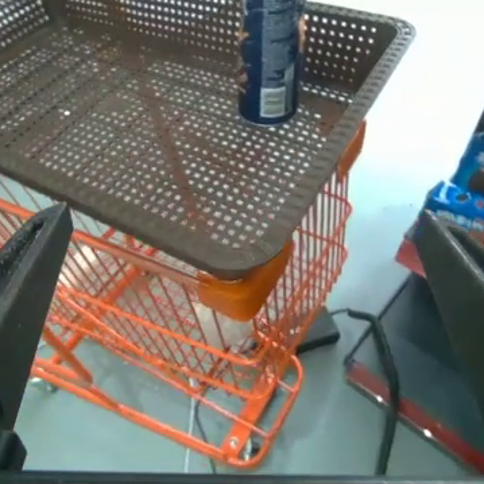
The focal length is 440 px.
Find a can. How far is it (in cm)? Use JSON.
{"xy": [271, 22], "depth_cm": 37.6}
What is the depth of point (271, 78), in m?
0.419
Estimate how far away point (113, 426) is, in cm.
112.4
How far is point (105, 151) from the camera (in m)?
0.467
